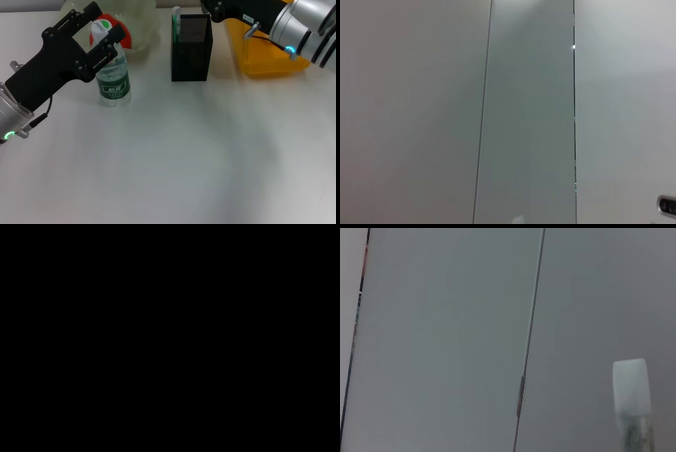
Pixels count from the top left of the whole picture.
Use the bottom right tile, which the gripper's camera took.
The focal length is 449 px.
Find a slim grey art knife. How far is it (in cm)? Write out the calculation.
Location: (632, 417)
Edge pixels: (619, 425), (651, 423)
Span in the image = √((651 - 619)² + (425 - 423)²) = 32 px
Actual span ≈ 3.0 cm
Depth = focal length · actual span / span in the image = 449 · 3.0 / 32 = 42.1 cm
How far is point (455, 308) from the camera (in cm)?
59.8
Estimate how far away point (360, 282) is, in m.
0.766
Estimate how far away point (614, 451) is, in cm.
42.3
